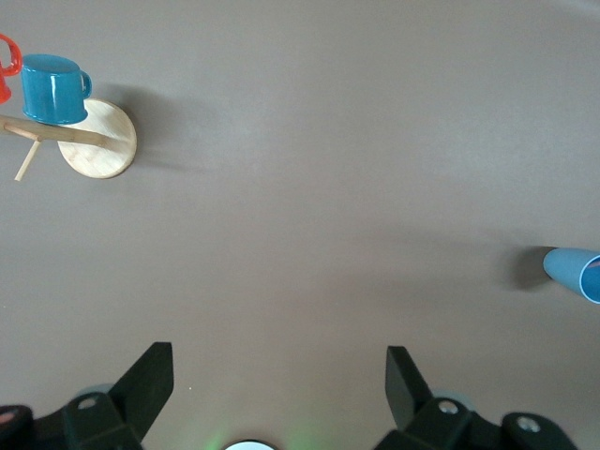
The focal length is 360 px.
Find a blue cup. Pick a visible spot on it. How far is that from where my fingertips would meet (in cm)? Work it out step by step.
Where the fingertips would meet: at (280, 366), depth ~ 16.4 cm
Blue cup: at (57, 86), depth ~ 46.0 cm
Forward = object depth - fingertip depth = 46.0 - 16.4 = 29.6 cm
Right of the fingertips ~ -30.3 cm
Down from the fingertips ~ -24.4 cm
Straight-line distance = sqrt(forward**2 + right**2 + down**2) = sqrt(29.6**2 + (-30.3)**2 + (-24.4)**2) = 48.9 cm
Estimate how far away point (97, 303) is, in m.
0.660
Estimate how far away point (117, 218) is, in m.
0.636
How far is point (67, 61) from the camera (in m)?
0.482
